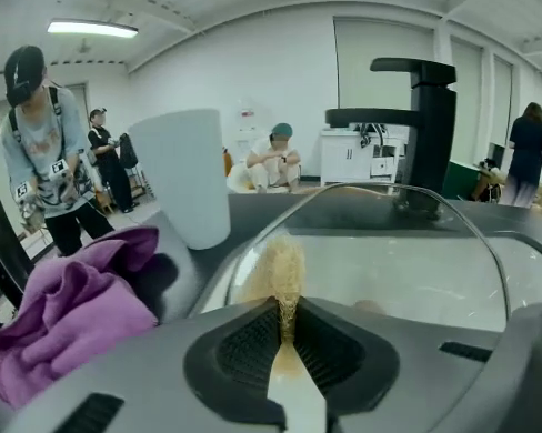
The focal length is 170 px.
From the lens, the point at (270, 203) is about 0.25 m away.
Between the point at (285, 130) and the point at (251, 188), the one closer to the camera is the point at (285, 130).
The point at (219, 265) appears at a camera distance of 0.15 m.
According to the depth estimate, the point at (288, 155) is 1.78 m from the camera.
